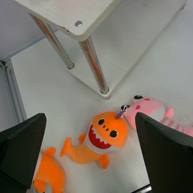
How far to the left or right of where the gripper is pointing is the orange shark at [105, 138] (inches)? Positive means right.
1.7
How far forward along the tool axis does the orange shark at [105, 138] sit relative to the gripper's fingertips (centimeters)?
10.7
